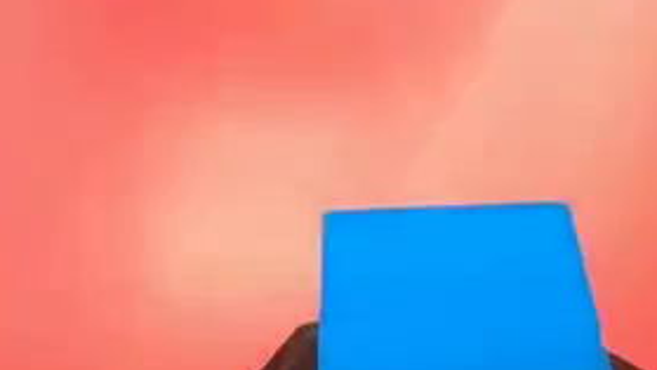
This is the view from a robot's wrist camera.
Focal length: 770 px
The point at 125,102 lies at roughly 0.159 meters from the camera.
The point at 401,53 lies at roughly 0.162 meters from the camera.
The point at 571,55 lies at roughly 0.166 meters from the camera.
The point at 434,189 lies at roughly 0.175 meters from the camera.
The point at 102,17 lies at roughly 0.153 meters from the camera.
